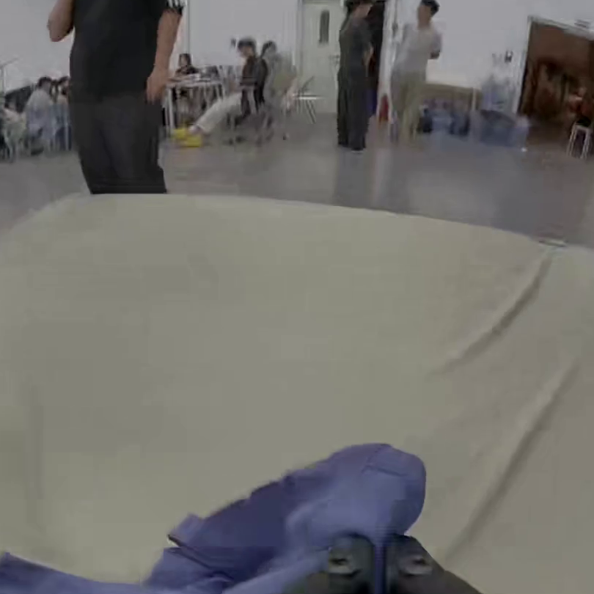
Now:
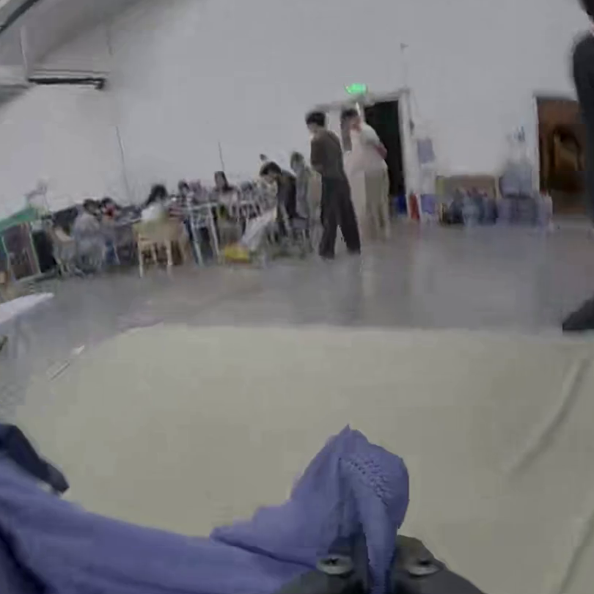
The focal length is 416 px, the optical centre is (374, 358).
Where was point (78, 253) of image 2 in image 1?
[28, 132]
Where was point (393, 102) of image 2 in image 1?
[380, 1]
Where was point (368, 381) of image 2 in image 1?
[306, 255]
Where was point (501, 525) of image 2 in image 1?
[434, 418]
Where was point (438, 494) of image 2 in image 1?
[367, 376]
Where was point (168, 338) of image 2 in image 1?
[102, 206]
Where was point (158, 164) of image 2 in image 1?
hidden
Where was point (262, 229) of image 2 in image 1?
[222, 112]
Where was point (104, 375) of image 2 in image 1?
[29, 243]
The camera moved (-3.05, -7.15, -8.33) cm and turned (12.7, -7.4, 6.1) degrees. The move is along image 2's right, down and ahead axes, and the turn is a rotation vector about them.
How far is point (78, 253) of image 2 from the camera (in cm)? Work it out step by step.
Match in image 1: (28, 132)
Lens distortion: too large to triangulate
Depth ~ 557.5 cm
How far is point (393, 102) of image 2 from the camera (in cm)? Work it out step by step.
Match in image 1: (380, 1)
Lens distortion: too large to triangulate
Depth ~ 592.7 cm
